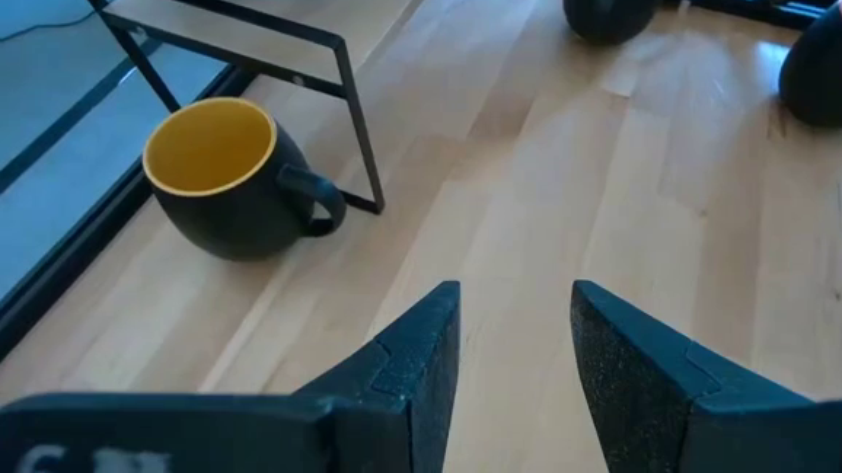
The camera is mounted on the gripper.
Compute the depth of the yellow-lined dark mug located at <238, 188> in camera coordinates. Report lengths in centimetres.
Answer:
30.4
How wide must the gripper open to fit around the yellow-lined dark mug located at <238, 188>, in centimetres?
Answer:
12.2
